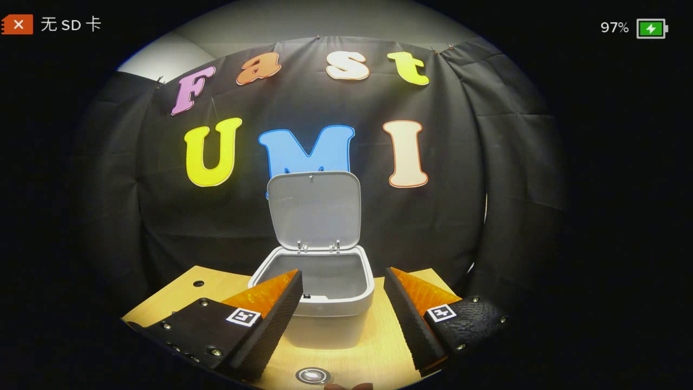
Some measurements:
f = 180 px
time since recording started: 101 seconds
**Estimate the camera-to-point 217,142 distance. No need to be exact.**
roughly 20 in

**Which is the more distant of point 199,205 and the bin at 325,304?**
point 199,205

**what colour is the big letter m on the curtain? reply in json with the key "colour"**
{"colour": "blue"}

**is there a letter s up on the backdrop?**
yes, there is

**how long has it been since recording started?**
101 seconds

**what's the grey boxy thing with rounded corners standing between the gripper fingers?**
it's a small bin with its lid flipped open.

